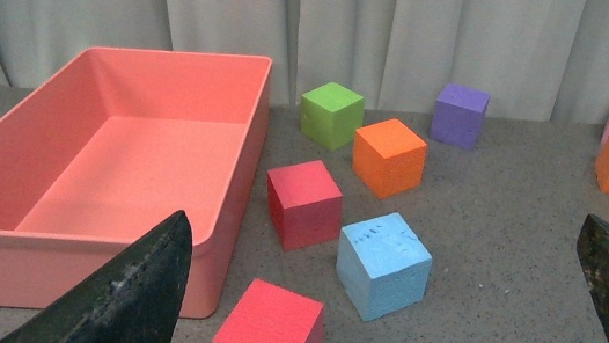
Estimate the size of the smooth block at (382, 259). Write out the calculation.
True size ≈ 8.2 cm
Endpoints: (367, 220), (401, 308)
Apparent size = √((401 − 367)² + (308 − 220)²) = 94 px
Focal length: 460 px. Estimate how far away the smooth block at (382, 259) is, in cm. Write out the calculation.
Distance from the camera = focal length × true size / apparent size = 460 × 8.2 / 94 = 40.1 cm
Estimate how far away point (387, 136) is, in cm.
53.9
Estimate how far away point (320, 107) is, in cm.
59.3
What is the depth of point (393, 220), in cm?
42.2
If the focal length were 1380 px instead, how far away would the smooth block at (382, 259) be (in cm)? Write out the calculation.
Distance from the camera = focal length × true size / apparent size = 1380 × 8.2 / 94 = 120.4 cm
